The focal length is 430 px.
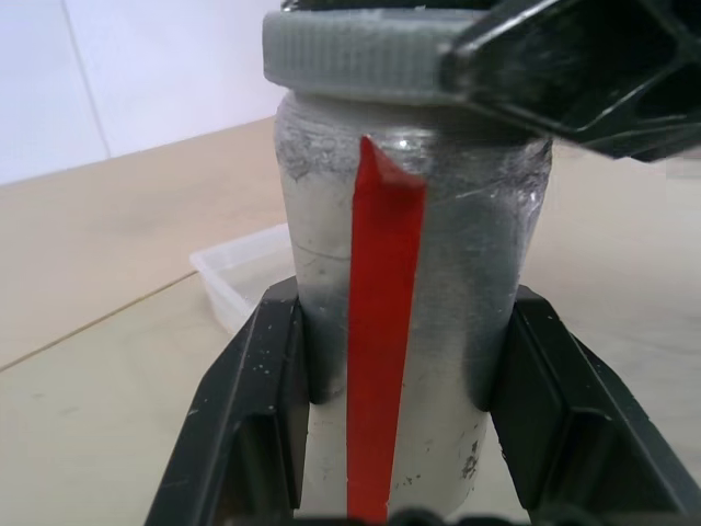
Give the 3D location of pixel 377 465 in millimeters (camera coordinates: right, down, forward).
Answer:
(5, 37, 79)

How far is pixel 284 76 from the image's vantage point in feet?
0.198

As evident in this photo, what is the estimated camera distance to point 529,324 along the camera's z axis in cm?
7.3

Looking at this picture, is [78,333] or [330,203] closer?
[330,203]

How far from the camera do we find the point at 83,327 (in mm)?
269

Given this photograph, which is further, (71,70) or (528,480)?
(71,70)

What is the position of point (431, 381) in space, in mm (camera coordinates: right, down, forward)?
(13, 20, 73)

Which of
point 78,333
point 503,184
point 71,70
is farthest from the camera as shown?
point 71,70

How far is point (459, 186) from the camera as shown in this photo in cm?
5.7

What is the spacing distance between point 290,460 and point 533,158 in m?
0.057

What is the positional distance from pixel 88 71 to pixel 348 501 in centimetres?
68.3

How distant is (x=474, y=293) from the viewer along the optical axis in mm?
65

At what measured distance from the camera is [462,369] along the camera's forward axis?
0.240 ft

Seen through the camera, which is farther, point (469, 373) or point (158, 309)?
point (158, 309)

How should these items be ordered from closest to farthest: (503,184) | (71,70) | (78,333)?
(503,184), (78,333), (71,70)

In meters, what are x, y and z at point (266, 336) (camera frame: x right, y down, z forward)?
(-0.014, 0.012, 0.071)

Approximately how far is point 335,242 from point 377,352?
18 mm

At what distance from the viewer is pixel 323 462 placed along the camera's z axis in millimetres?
95

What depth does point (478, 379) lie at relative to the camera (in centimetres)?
7.7

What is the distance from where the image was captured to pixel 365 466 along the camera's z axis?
8.0 cm

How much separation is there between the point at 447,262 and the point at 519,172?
16mm

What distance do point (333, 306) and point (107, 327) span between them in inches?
9.83
